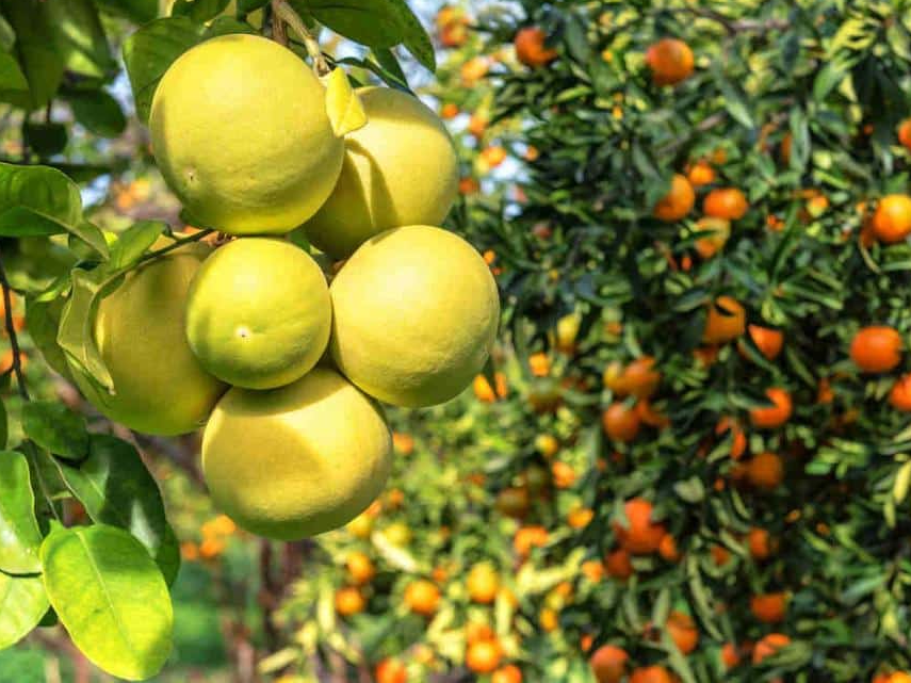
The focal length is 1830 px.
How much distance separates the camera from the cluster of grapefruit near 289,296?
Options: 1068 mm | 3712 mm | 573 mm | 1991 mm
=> 1068 mm
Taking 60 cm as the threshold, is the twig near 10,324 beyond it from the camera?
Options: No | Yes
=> Yes
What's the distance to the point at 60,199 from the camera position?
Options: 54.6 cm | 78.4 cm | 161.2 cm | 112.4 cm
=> 112.4 cm
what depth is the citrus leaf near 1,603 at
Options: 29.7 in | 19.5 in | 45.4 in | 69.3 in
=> 45.4 in
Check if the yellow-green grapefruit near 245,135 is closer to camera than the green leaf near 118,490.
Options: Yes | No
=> Yes
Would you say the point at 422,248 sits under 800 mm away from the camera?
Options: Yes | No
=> No
